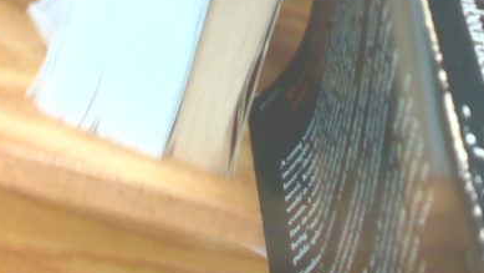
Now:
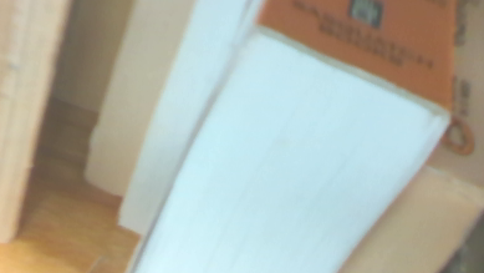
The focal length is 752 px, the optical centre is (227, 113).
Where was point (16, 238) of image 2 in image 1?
out of view
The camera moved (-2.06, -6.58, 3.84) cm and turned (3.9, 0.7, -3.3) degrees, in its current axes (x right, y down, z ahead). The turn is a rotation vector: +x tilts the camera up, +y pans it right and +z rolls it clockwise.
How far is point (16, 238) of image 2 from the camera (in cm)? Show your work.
In image 1: out of view, so can't triangulate
Depth ≈ 23.2 cm
